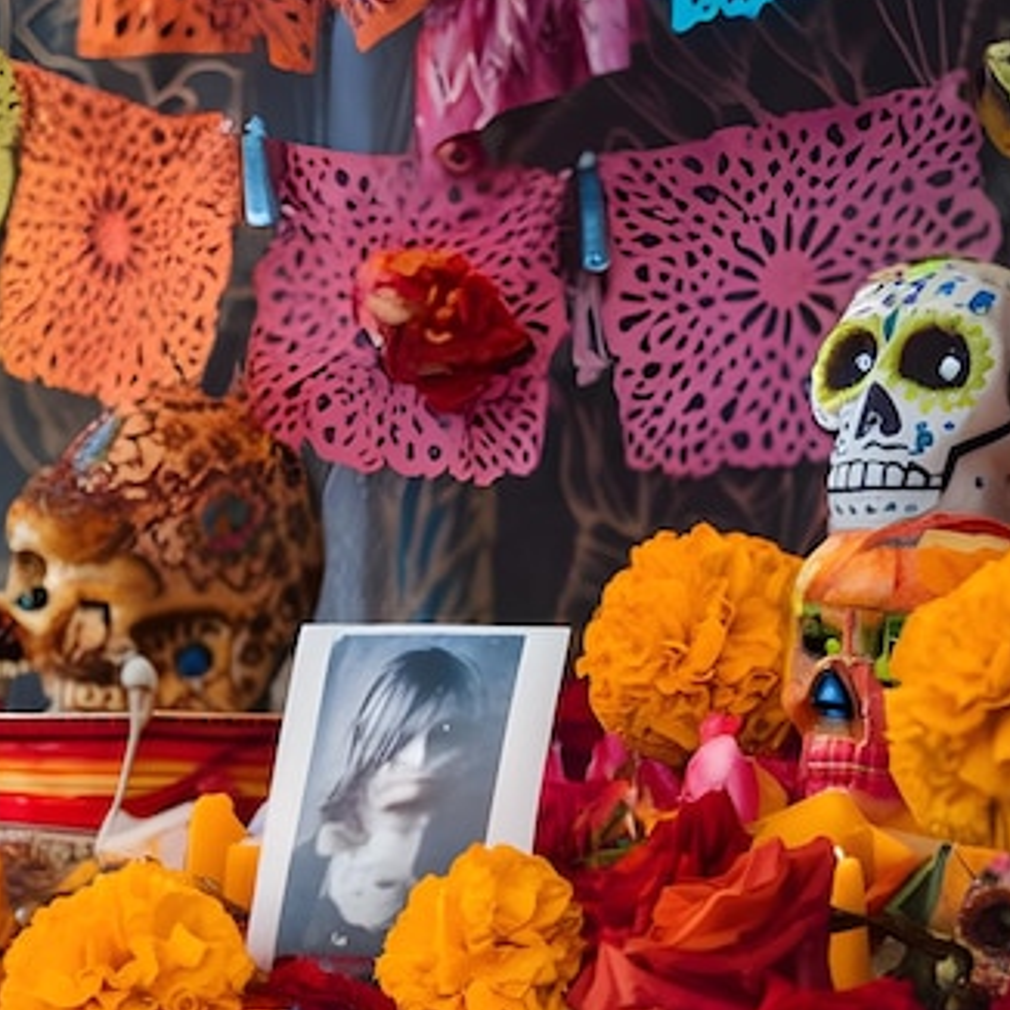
Q1. Could you estimate how far the spot at <4, 456> is from the camera in meters? A rough figure will do. Digits only.
A1. 1.8

Q2. What is the depth value of the brown skull ornament in meters? A rough figure will do. Digits only.
A2. 1.5

Q3. Can you see whether the spot at <311, 940> or the spot at <122, 196> is farther from the camera?
A3. spot at <122, 196>

Q4. Length of the straight line joining the spot at <4, 456> and the framed photograph seen at <395, 772> in meters? A rough figure will do. Digits only.
A4. 0.4

Q5. what is distance of the spot at <813, 165> to the camera
In meters, please. A rough figure will do. Digits only.
A5. 1.6

